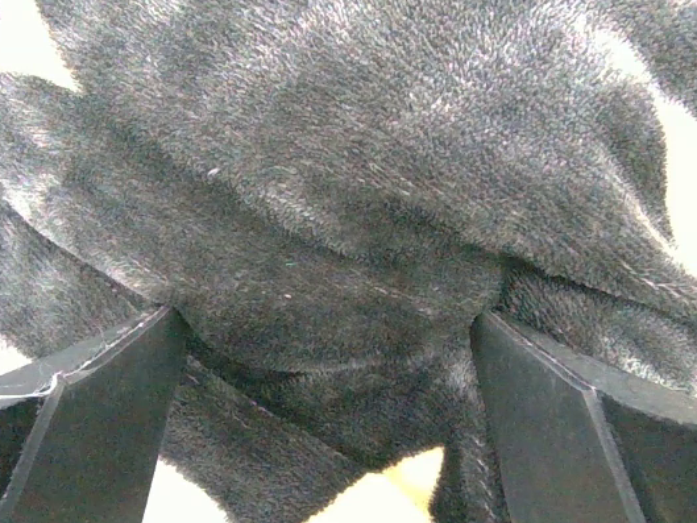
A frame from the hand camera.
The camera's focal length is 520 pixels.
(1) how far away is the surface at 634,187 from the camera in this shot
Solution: 4.1 inches.
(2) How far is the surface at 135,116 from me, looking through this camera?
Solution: 5.1 inches.
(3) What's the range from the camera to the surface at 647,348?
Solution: 4.3 inches.
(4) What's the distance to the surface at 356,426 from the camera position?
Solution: 5.2 inches.
